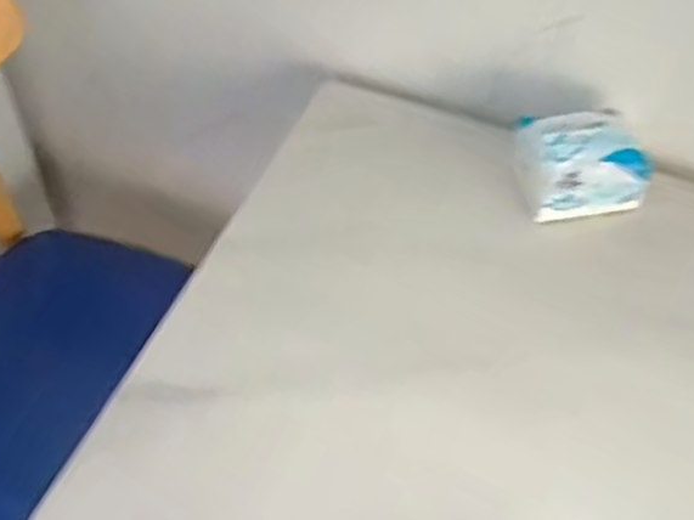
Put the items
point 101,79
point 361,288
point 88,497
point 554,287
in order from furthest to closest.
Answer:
point 101,79 → point 554,287 → point 361,288 → point 88,497

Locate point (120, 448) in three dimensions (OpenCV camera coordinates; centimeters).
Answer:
(-17.6, 14.7, 65.6)

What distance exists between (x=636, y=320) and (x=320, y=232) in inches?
13.98

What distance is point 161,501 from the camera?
0.667 metres

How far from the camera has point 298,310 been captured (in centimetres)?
76.4

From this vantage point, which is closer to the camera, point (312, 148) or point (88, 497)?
point (88, 497)

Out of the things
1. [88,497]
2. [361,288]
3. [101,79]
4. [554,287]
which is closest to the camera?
[88,497]

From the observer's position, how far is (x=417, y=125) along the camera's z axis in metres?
0.953

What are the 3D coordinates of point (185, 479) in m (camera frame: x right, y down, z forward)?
(-0.131, 0.178, 0.679)

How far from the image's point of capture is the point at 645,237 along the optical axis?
36.19 inches

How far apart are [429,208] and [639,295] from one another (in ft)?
0.819

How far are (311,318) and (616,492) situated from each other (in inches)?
12.25

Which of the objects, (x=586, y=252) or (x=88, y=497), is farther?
(x=586, y=252)

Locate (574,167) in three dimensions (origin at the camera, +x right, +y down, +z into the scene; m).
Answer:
(0.220, -0.090, 0.791)

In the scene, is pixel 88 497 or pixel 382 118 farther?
pixel 382 118

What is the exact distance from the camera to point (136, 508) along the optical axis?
0.657 meters

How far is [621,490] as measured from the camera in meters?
0.719

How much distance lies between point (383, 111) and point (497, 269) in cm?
22.6

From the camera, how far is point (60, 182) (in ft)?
4.414

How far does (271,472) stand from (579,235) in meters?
0.473

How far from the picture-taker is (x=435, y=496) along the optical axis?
65.9 centimetres

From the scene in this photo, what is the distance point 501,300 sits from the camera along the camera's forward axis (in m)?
0.863

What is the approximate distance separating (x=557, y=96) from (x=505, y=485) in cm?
47.1
